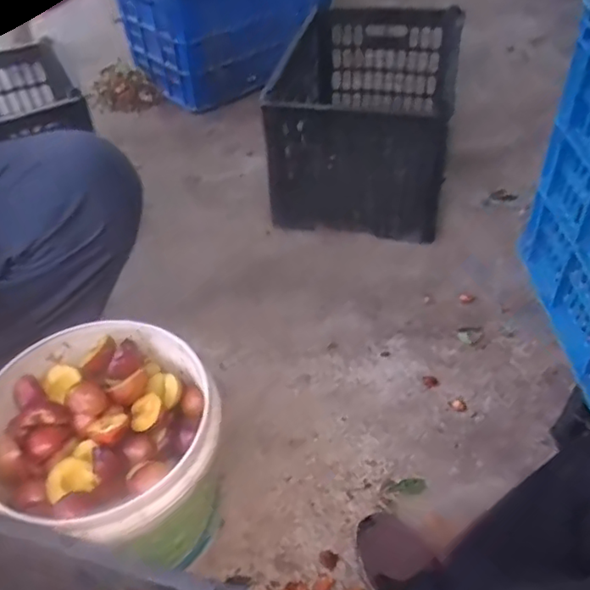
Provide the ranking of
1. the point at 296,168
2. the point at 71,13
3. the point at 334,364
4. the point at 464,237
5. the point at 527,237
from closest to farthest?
the point at 527,237 < the point at 334,364 < the point at 296,168 < the point at 464,237 < the point at 71,13

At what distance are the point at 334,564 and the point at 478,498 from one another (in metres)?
0.23

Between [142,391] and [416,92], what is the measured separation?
106.0 cm

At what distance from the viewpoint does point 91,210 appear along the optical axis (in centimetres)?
66.6

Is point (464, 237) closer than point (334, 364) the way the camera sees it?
No

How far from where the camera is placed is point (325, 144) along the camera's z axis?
1114 millimetres

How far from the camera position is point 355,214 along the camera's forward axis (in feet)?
3.94

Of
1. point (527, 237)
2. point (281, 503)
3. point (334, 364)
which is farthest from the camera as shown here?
point (334, 364)

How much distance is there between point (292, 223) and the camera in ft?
4.14

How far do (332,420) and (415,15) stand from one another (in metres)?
0.91

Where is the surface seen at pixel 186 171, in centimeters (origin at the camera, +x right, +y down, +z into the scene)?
(-26.4, -29.9, 144.2)

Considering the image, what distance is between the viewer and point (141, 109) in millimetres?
1641

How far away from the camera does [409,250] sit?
1173 mm

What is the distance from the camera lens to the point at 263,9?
152.5 cm

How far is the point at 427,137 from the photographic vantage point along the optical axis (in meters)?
1.14

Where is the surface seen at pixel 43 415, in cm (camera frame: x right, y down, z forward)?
(-27.7, 13.3, 65.0)

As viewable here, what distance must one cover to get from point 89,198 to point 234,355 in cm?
45.1

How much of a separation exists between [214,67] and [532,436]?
3.748 ft

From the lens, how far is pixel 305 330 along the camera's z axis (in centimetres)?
106.4

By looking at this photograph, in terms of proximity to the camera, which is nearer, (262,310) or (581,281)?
(581,281)

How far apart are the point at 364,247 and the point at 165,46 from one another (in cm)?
81.2

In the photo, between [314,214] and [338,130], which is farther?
[314,214]

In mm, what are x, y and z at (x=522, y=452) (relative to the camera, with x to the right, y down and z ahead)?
(343, 237, 896)
